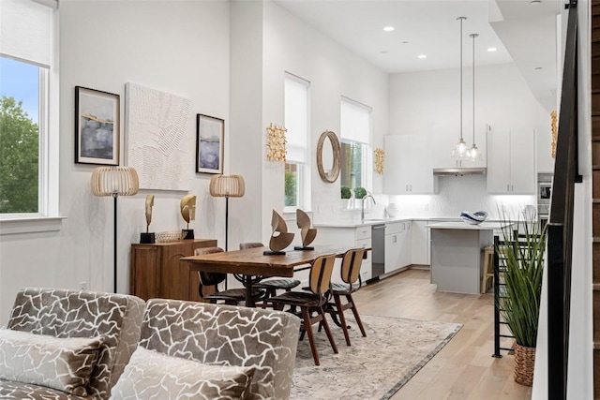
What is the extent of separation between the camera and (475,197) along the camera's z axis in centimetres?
973

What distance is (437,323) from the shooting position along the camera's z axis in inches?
219

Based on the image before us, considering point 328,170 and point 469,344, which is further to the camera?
point 328,170

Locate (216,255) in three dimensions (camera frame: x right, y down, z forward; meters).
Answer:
(-0.69, 0.46, 4.64)

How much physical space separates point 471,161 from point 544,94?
81.5 inches

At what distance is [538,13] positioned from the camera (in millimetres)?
4352

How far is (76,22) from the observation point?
464 cm

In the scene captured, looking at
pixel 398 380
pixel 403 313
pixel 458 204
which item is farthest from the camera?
pixel 458 204

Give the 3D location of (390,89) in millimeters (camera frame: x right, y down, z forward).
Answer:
(1693, -2070, 10500)

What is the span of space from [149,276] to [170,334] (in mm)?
3001

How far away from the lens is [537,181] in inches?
352

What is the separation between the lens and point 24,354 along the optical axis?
239 cm

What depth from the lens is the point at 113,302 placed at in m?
2.53

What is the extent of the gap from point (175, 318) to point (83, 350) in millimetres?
434

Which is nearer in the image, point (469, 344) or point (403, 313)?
point (469, 344)

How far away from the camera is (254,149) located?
648 centimetres

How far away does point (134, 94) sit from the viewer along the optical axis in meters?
5.20

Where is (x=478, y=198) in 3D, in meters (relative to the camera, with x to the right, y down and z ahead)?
(3.09, -0.03, 9.70)

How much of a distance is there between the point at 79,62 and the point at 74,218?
4.28 ft

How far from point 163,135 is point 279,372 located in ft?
13.1

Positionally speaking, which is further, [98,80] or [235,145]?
[235,145]

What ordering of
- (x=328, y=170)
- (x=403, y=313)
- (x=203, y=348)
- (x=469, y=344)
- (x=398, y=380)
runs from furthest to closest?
(x=328, y=170) > (x=403, y=313) > (x=469, y=344) > (x=398, y=380) > (x=203, y=348)

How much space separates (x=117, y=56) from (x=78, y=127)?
32.9 inches
